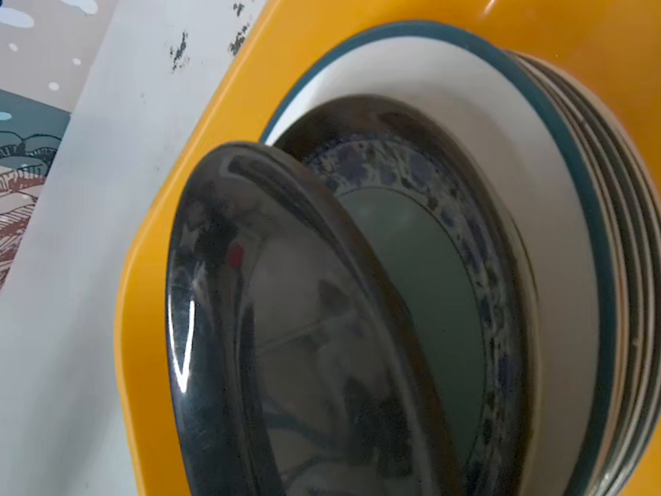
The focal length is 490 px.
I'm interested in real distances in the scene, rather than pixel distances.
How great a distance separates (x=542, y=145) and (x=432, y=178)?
33mm

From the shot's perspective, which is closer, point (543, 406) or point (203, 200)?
point (543, 406)

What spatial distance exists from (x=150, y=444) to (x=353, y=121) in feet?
0.560

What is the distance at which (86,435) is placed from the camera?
49.4cm

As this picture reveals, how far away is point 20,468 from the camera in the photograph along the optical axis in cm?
61.8

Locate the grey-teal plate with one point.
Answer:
(424,290)

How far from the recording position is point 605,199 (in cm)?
10.5

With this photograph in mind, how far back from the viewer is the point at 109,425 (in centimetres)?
46.0

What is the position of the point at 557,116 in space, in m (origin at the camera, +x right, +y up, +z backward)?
(0.057, 0.032, -0.115)

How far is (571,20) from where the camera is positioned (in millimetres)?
171

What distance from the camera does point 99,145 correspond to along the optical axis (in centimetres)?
53.2

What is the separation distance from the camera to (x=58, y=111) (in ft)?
1.994

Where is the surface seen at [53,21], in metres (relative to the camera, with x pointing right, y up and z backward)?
(-0.242, 0.195, -0.546)

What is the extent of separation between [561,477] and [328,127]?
123mm

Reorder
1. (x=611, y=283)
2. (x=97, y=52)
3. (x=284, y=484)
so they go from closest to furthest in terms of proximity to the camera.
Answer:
(x=611, y=283) < (x=284, y=484) < (x=97, y=52)

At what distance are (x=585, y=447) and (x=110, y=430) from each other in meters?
0.432

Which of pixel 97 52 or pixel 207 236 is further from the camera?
pixel 97 52

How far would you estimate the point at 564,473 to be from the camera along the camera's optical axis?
0.347 feet
